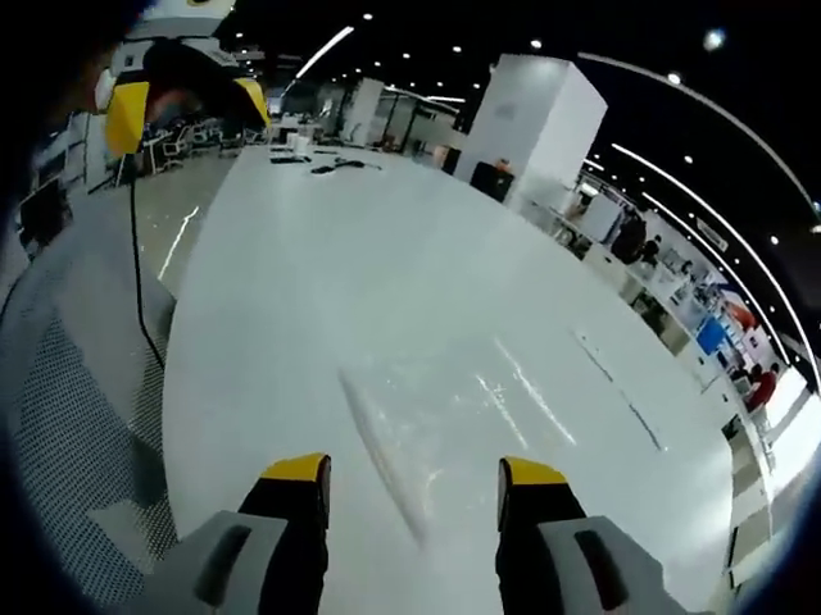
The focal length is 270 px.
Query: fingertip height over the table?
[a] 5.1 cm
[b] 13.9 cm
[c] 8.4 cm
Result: [c]
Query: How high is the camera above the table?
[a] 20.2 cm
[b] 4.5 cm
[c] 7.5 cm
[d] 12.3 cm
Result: [a]
